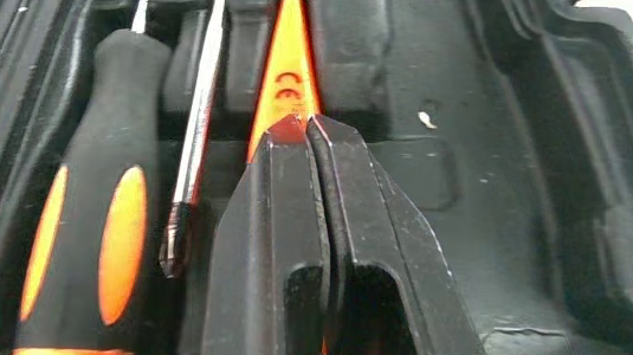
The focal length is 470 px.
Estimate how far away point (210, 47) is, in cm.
12.1
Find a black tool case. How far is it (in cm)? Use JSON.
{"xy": [492, 94], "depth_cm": 12.2}
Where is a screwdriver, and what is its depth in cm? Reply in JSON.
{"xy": [92, 263], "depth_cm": 8.9}
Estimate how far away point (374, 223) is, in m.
0.072
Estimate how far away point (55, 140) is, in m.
0.108
